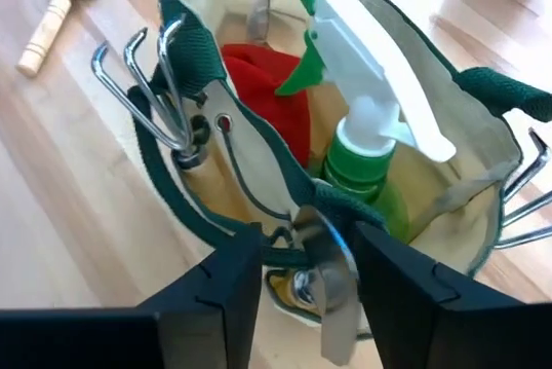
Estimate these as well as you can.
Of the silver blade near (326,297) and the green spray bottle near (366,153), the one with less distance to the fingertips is the silver blade.
